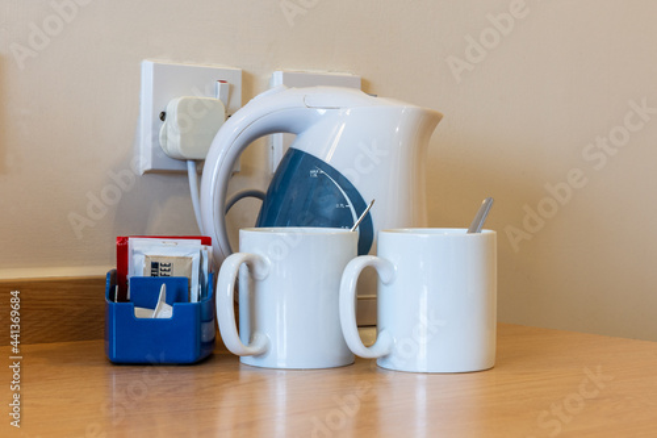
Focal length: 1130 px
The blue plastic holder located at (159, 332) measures 3in across.
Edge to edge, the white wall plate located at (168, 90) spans 3in.
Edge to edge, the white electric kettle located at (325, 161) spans 6in.
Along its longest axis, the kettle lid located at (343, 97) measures 4in.
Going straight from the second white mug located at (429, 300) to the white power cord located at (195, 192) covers 10in.
